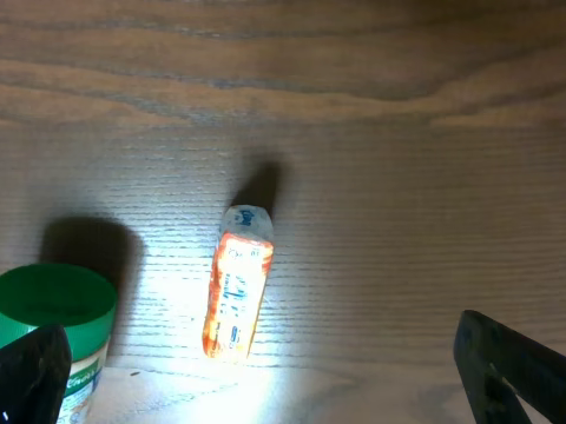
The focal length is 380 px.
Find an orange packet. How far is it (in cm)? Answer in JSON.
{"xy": [242, 259], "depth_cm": 18.6}
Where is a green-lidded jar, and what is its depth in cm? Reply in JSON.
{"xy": [46, 293], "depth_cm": 21.1}
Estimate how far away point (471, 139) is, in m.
0.22
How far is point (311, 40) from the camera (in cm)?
20.8
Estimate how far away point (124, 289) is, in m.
0.25
